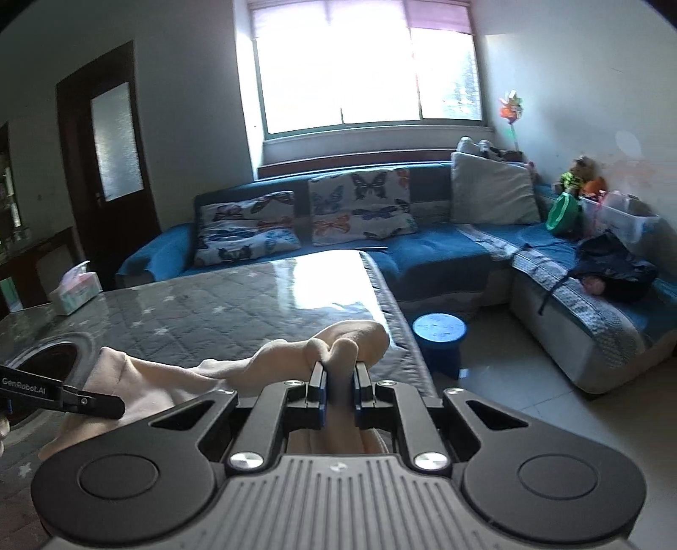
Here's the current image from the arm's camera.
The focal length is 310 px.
<question>What is the distance between the camera and the point at (590, 279)? Use a full sentence.</question>
<answer>In camera coordinates, the point at (590, 279) has a depth of 0.92 meters.</answer>
<question>Say the depth of the point at (155, 335). Use a full sentence.</question>
<answer>Along the camera's viewing axis, the point at (155, 335) is 0.42 meters out.</answer>
<question>Tell me: the point at (381, 173) or the point at (448, 316), which is nearer the camera? Use a full sentence.</question>
<answer>The nearer to the camera, of the point at (381, 173) and the point at (448, 316), is the point at (448, 316).</answer>
<question>Which is the far one, the point at (517, 150) or the point at (512, 181)? Use a full sentence.</question>
<answer>Of the point at (517, 150) and the point at (512, 181), the more remote from the camera is the point at (517, 150).</answer>
<question>What is the distance between the camera and the point at (293, 239)? Use a full sentence.</question>
<answer>The scene depth at the point at (293, 239) is 1.76 meters.</answer>
<question>What's the distance between the point at (155, 335) and the point at (448, 316)? Use a full sentence.</question>
<answer>The point at (448, 316) lies at a distance from the point at (155, 335) of about 1.09 meters.</answer>
